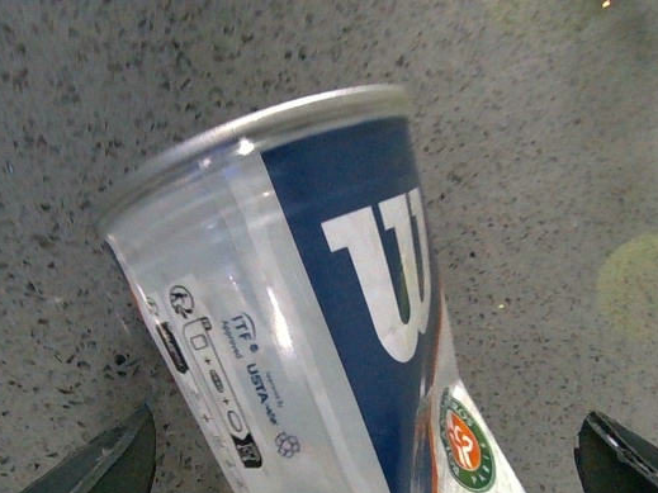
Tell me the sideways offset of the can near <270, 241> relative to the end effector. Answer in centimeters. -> 1.5 cm left to line up with the can near <270, 241>.
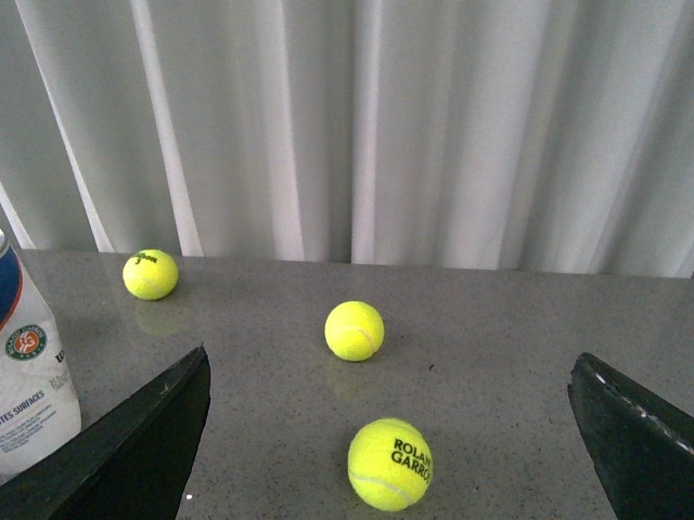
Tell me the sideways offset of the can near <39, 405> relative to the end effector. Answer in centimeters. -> 25.2 cm left to line up with the can near <39, 405>.
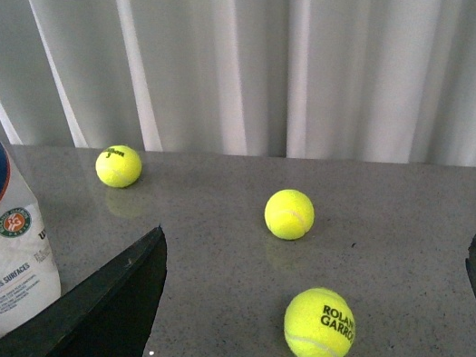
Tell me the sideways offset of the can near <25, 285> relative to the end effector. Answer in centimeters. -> 25.0 cm left to line up with the can near <25, 285>.
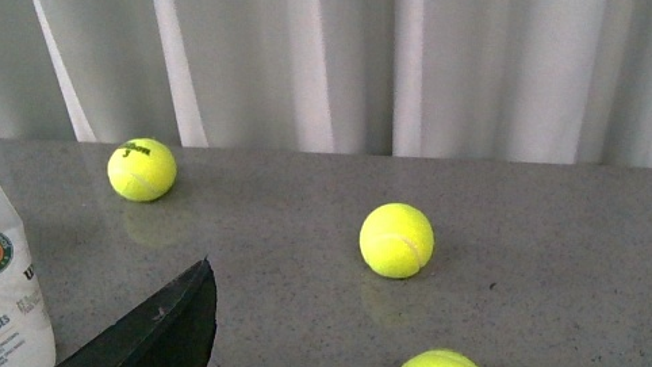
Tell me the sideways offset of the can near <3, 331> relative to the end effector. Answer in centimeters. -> 25.1 cm left to line up with the can near <3, 331>.
